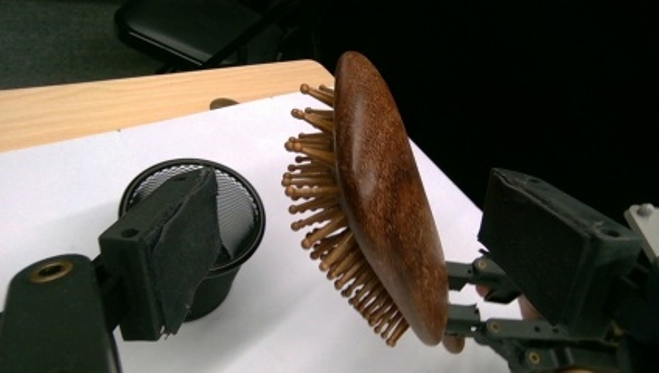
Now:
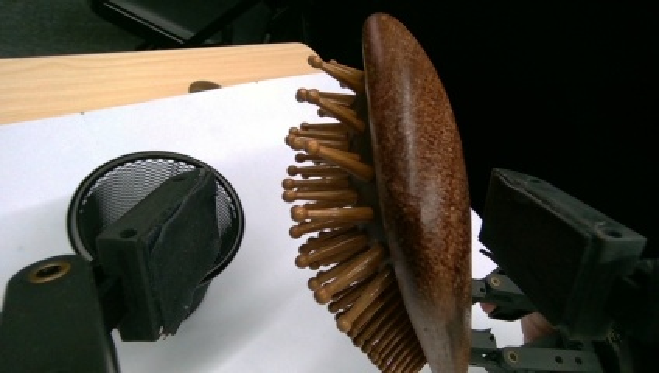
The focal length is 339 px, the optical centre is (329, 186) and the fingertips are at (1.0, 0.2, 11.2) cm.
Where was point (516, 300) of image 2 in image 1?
[503, 282]
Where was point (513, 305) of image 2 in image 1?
[502, 286]
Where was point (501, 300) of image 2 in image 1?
[490, 282]
